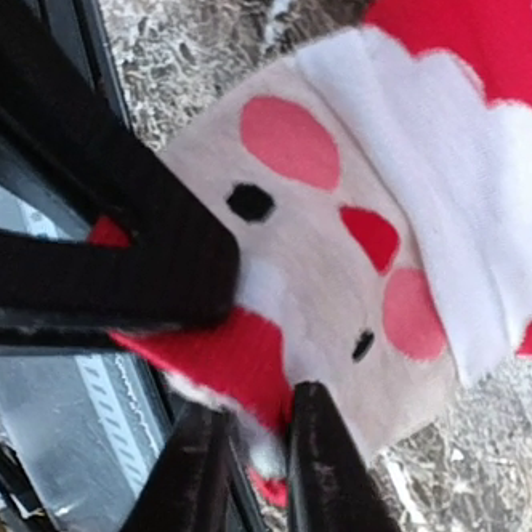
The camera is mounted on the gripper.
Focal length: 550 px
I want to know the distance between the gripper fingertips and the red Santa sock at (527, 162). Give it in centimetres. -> 6.1 centimetres
